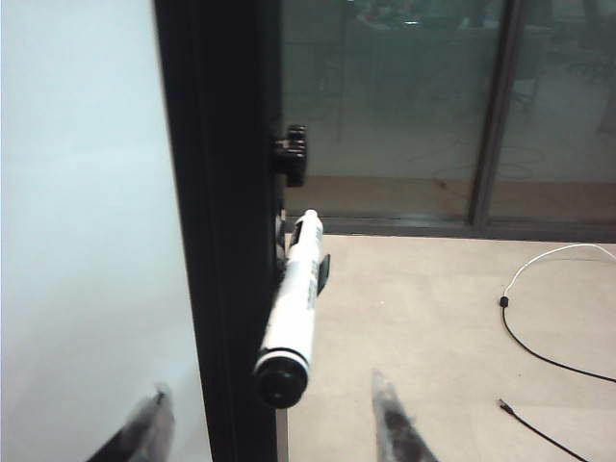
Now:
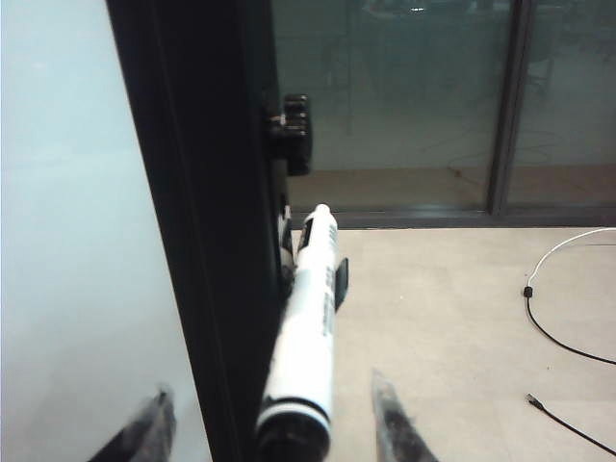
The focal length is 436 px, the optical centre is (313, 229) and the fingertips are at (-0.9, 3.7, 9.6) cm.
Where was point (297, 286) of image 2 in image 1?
[288, 273]
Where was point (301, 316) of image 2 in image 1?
[291, 295]
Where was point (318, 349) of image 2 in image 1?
[303, 318]
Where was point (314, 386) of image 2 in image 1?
[299, 342]
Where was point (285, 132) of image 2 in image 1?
[286, 153]
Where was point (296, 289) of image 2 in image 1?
[287, 276]
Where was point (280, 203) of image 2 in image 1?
[278, 207]
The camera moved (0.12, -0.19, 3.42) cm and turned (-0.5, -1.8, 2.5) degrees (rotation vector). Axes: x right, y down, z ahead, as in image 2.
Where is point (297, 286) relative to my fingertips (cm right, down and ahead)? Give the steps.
Match in image 1: (288, 273)
Lens distortion: small
With the camera's turn undone = (288, 273) rotated by (0.5, 1.8, -2.5) degrees = (304, 270)
Disparity in y = 270 − 286 = -16 px
Pixels from centre = 270 − 229 = 41 px
Depth = (focal length × move down − pixels from centre × move ahead) ÷ disparity = (436 × (-0.19) − 41 × 3.42) ÷ (-16) = (-82.84 − 140.22) ÷ (-16) = -223.06 ÷ (-16) = 13.9 cm
Right of the camera = (x − centre x) × depth ÷ focal length = (297 − 313) × 13.9 ÷ 436 = -0.5 cm
Down from the camera = (y − centre y) × depth ÷ focal length = (286 − 229) × 13.9 ÷ 436 = 1.8 cm
Offset = (right, down, depth) − fingertips = (-0.5, 1.8, 13.9) − (-0.9, 3.7, 9.6) = (0.4, -1.9, 4.3) cm
Would the fingertips close on that exact spot? no
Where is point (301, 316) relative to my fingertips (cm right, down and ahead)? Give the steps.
Match in image 1: (291, 295)
Lens distortion: small
With the camera's turn undone = (291, 295) rotated by (0.5, 1.8, -2.5) degrees = (308, 292)
Disparity in y = 292 − 316 = -24 px
Pixels from centre = 292 − 229 = 63 px
Depth = (focal length × move down − pixels from centre × move ahead) ÷ disparity = (436 × (-0.19) − 63 × 3.42) ÷ (-24) = (-82.84 − 215.46) ÷ (-24) = -298.3 ÷ (-24) = 12.4 cm
Right of the camera = (x − centre x) × depth ÷ focal length = (301 − 313) × 12.4 ÷ 436 = -0.3 cm
Down from the camera = (y − centre y) × depth ÷ focal length = (316 − 229) × 12.4 ÷ 436 = 2.5 cm
Offset = (right, down, depth) − fingertips = (-0.3, 2.5, 12.4) − (-0.9, 3.7, 9.6) = (0.6, -1.2, 2.8) cm
Would the fingertips close on that exact spot? no
